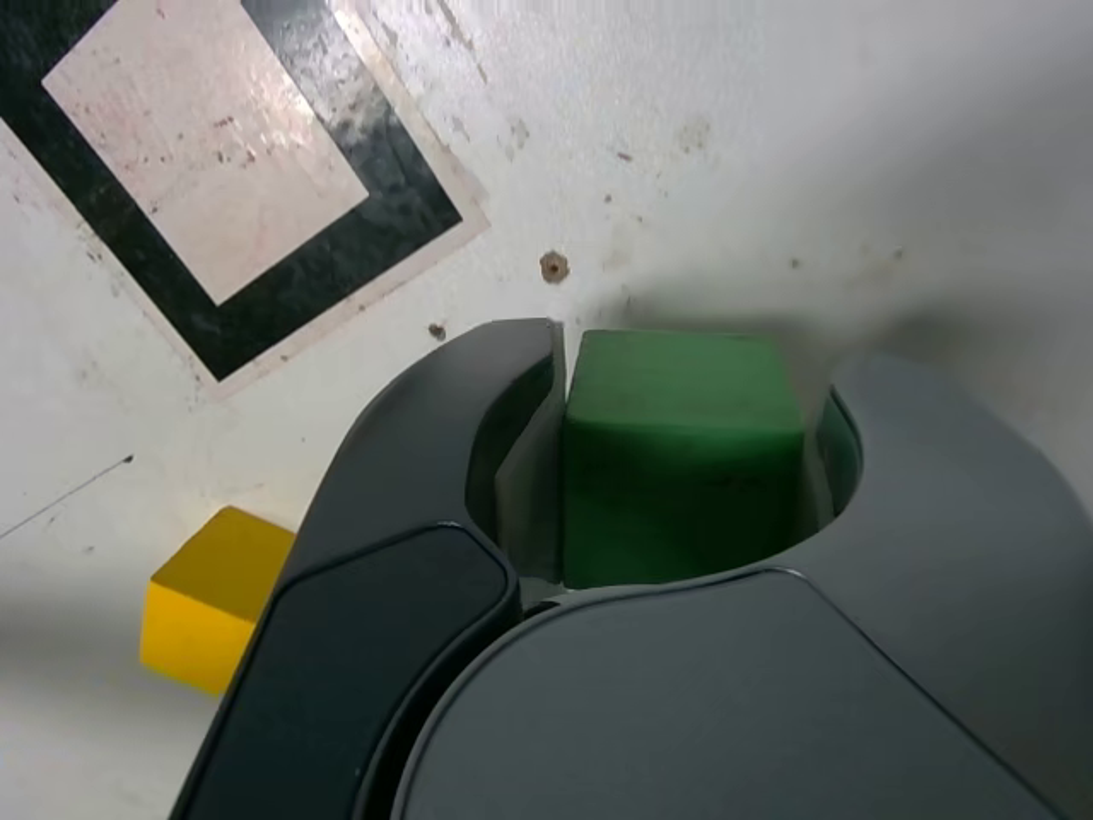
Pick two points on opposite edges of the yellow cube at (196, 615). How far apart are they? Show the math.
Real span ≈ 5.8 cm
Edge pixels: (168, 678), (243, 511)
Span in pixels = √((243 - 168)² + (678 - 511)²) = 183 px
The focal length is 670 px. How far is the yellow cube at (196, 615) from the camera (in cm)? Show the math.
Depth = focal length · real span / span in pixels = 670 · 5.8 / 183 = 21.2 cm
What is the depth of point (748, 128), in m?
0.152
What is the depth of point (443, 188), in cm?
17.1
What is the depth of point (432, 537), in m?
0.075
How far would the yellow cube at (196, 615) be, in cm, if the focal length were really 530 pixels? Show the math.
Depth = focal length · real span / span in pixels = 530 · 5.8 / 183 = 16.8 cm
